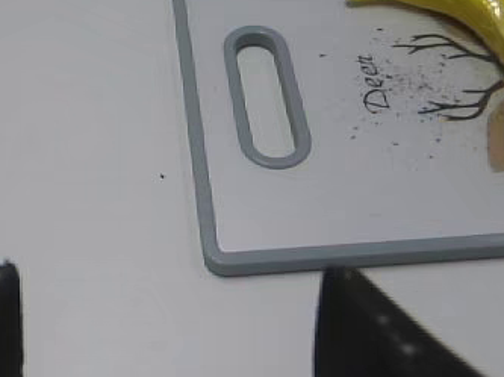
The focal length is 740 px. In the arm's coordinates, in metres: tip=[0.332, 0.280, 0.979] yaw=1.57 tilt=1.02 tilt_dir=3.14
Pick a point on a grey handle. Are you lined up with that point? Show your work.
Grey handle: pixel (247, 37)
Spot straight below the gripper: below the image
Offset right in the image ≈ 0.054 m
Offset up in the image ≈ 0.281 m
Image right, in the arm's axes = (cos(yaw), sin(yaw)) = (cos(1.57), sin(1.57)) = (0.001, 1.000)
Image up, in the arm's axes = (-sin(yaw), cos(yaw)) = (-1.000, 0.001)
Move = offset right × image right + offset up × image up = 0.054 × (0.001, 1.000) + 0.281 × (-1.000, 0.001) = (-0.281, 0.054) m
New position = tip + move = (0.332, 0.280) + (-0.281, 0.054) = (0.051, 0.334) m
Length of the move = √((-0.281)² + 0.054²) = 0.286 m
Lined up (within 0.02 m)? 0.286 ≥ 0.02, so no
